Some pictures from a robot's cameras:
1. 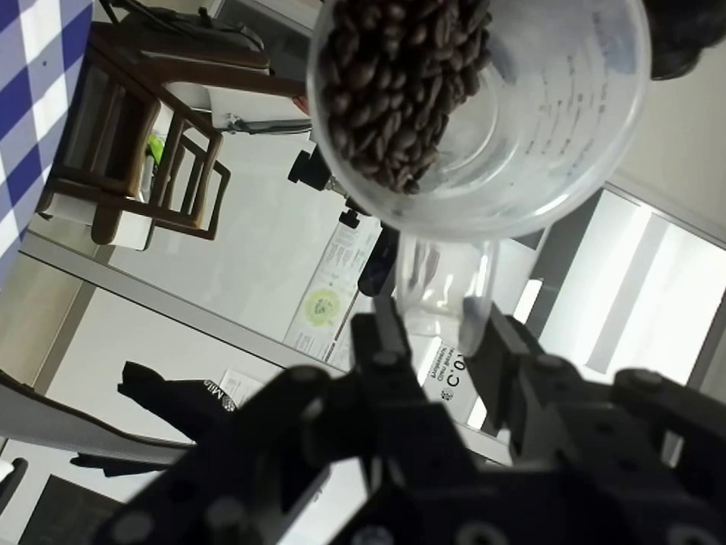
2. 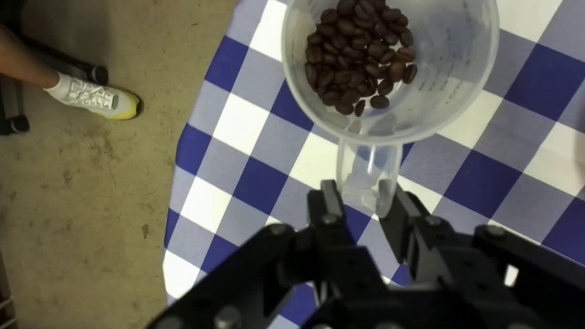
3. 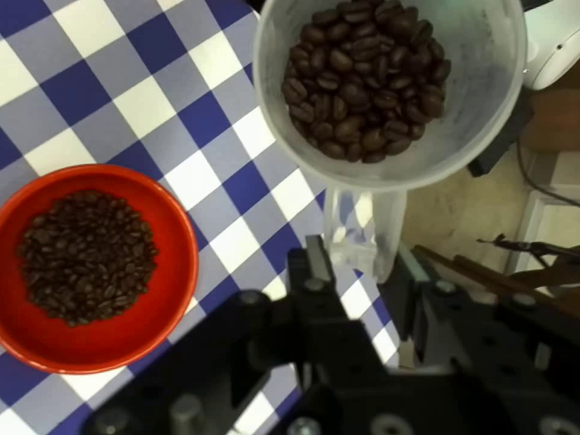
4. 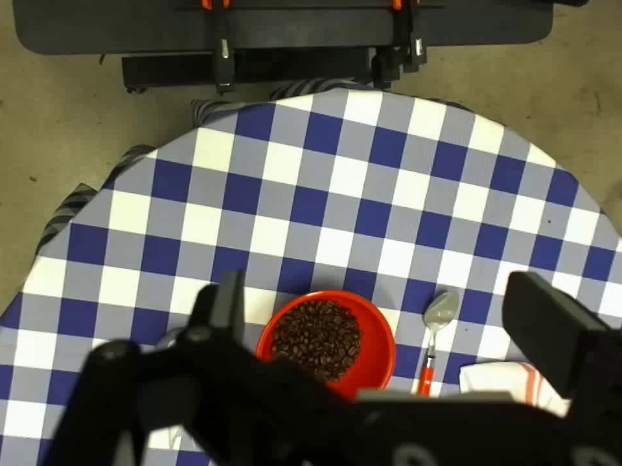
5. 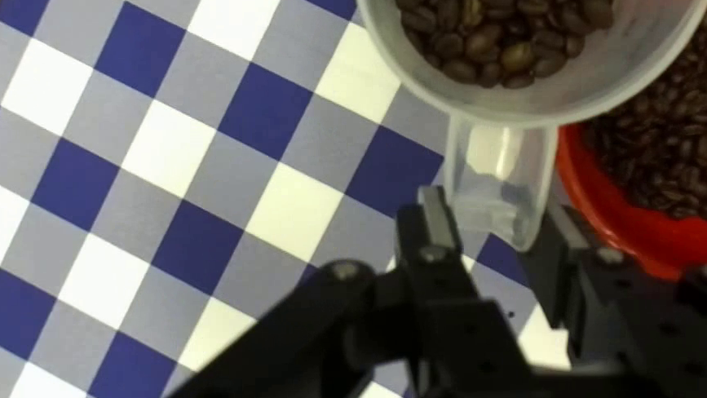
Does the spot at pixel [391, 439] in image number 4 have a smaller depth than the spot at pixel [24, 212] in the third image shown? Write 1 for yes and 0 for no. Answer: 1
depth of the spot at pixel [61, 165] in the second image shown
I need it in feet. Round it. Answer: 4
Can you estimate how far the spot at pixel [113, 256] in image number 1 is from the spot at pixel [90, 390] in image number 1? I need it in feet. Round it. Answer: 2
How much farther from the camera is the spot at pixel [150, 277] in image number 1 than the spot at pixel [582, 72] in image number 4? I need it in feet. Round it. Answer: 3
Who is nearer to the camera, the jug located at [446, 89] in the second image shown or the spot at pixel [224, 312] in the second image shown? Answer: spot at pixel [224, 312] in the second image shown
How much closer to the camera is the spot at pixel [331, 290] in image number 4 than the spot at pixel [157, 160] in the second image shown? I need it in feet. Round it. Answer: 2
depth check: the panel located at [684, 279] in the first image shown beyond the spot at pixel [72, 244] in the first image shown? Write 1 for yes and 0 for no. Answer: 1
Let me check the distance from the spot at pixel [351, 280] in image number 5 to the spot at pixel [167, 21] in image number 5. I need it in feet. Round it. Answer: 1
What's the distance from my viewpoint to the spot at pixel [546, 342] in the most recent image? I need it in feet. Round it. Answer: 1
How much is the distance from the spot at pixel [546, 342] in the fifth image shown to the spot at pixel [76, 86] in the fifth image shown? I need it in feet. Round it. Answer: 1
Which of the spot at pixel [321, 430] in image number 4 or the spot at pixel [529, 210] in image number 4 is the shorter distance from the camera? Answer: spot at pixel [321, 430] in image number 4
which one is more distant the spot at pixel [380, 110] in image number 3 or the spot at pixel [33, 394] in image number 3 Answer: spot at pixel [33, 394] in image number 3
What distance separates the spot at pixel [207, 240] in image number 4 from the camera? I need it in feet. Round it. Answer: 2
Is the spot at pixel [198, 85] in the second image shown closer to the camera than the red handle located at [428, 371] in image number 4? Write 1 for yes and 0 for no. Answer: 0
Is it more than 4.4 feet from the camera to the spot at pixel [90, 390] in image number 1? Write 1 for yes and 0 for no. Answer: 1
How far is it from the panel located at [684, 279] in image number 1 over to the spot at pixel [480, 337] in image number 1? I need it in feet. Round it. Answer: 10
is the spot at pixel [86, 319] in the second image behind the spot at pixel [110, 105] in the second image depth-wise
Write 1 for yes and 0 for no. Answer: 1
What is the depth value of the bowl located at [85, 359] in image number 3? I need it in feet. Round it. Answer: 1
